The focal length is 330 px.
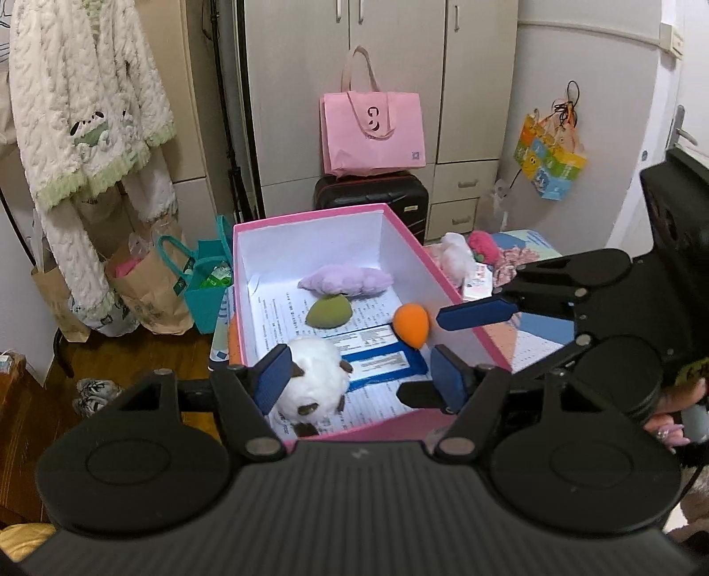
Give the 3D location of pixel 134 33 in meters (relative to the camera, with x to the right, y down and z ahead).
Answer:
(-0.618, -0.662, 0.566)

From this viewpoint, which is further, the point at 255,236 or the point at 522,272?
the point at 255,236

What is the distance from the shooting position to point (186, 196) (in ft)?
3.58

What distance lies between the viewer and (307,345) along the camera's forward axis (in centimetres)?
28.3

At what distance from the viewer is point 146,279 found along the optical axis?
0.84m

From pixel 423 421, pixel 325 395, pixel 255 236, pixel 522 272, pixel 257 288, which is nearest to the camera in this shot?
pixel 522 272

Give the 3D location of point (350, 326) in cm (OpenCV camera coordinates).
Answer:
(-0.9, 6.6, 40.5)

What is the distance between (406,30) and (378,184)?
540 millimetres

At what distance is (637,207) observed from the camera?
0.75 metres

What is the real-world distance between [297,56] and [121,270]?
33.78 inches

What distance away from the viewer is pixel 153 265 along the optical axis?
860 mm

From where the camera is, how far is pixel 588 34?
0.65 meters

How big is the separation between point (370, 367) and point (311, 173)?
2.879 ft

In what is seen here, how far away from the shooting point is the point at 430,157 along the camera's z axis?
1.20 m

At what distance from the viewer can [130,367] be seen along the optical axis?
3.397 feet

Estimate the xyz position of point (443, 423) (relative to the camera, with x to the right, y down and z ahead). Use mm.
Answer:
(71, 124, 245)

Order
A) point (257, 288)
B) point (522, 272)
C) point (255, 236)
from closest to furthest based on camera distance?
1. point (522, 272)
2. point (255, 236)
3. point (257, 288)

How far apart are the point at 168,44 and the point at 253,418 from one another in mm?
1153

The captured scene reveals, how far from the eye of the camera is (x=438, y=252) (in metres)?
0.47

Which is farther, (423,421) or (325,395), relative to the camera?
(325,395)

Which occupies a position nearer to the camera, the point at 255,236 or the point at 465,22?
the point at 255,236

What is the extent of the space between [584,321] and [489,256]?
34.5cm

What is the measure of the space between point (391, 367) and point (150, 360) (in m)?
1.14
